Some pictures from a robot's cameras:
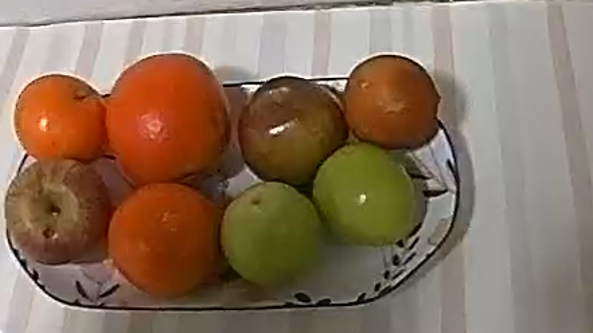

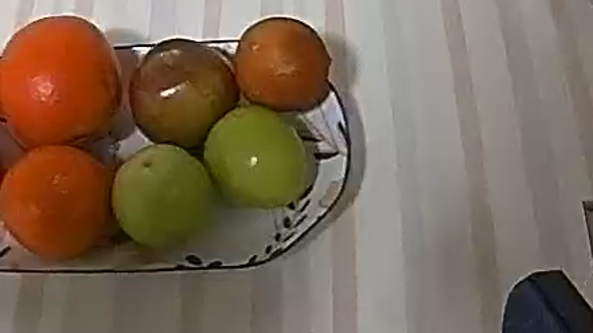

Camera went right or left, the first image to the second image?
right

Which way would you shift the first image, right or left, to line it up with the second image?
left

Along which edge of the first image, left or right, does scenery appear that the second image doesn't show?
left

